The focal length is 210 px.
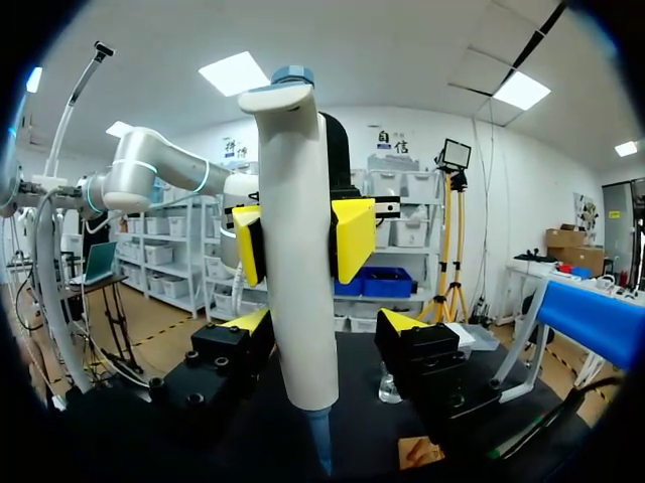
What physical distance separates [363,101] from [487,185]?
72.48 inches

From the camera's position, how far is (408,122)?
7.135 ft

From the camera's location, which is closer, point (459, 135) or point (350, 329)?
point (350, 329)

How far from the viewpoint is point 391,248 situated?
170.3cm

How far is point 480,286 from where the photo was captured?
2049mm

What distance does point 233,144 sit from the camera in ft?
8.291

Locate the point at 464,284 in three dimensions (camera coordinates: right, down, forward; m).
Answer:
(1.625, 0.587, 2.095)

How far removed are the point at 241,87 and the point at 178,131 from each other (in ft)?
5.589

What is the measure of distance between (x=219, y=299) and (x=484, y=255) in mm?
3103

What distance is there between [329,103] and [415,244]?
192.7cm

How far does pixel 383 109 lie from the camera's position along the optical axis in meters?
2.217

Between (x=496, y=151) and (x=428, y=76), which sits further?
(x=496, y=151)

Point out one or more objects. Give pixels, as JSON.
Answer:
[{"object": "pipette", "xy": [300, 253]}]

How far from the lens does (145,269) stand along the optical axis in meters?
2.425

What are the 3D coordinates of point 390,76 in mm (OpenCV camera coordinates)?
(638, -1587, 1633)

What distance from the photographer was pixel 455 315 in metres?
2.028

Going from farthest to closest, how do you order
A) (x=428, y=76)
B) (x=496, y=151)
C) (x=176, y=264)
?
(x=176, y=264) > (x=496, y=151) > (x=428, y=76)

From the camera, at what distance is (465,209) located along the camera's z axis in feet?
6.846
